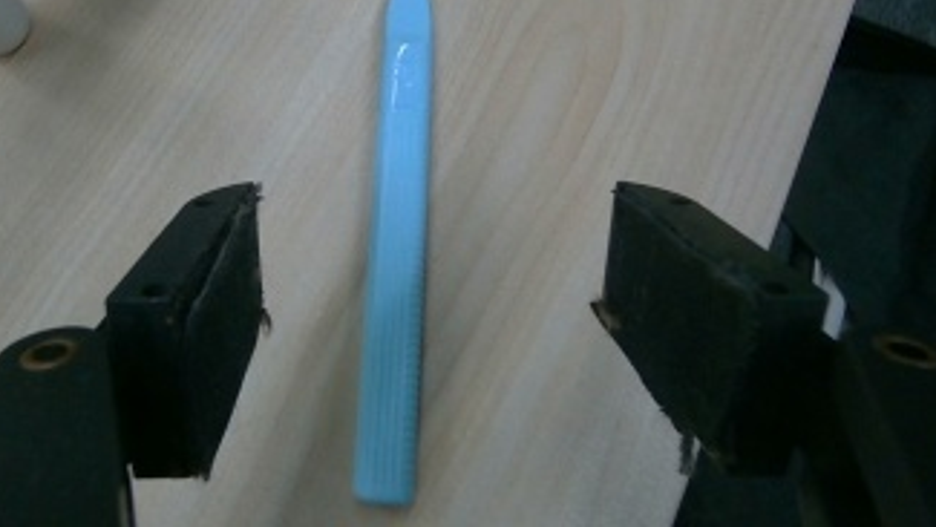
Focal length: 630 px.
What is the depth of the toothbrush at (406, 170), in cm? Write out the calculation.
Actual size: about 1.2 cm
Edges: (376, 169), (428, 172)
Apparent size = sqrt((428 - 376)^2 + (172 - 169)^2) = 52 px
Distance = focal length * actual size / apparent size = 630 * 1.2 / 52 = 14.5 cm
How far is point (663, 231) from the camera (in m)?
0.085
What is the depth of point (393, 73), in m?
0.151
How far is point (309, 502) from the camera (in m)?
0.128
